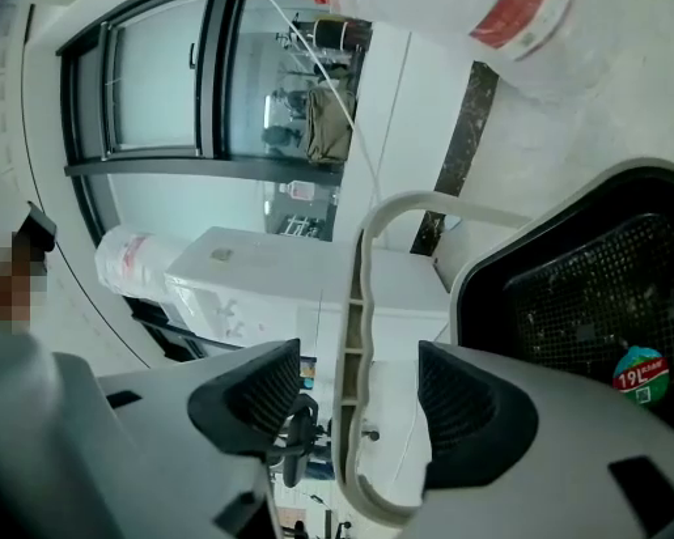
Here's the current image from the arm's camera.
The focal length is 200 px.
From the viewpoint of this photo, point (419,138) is 436 mm away.
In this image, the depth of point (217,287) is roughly 460 mm.
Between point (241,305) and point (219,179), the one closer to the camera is point (241,305).
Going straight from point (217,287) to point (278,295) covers 156 mm.
